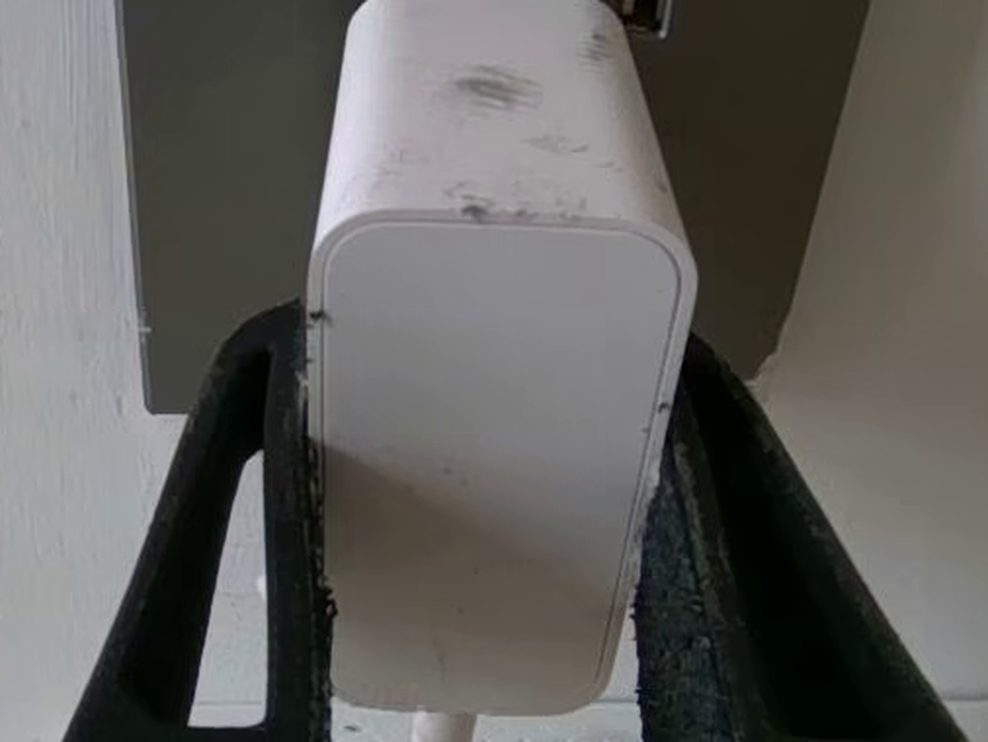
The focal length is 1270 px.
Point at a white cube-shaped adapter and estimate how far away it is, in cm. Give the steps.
Pixel: (498, 291)
Edges: (306, 340), (681, 364)
Size in the image = sqrt((681 - 306)^2 + (364 - 340)^2) = 376 px
True size ≈ 3.1 cm
Distance from the camera = focal length * true size / size in the image = 1270 * 3.1 / 376 = 10.5 cm
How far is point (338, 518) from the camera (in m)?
0.12
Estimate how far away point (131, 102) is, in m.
0.15
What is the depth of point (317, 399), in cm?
10.8
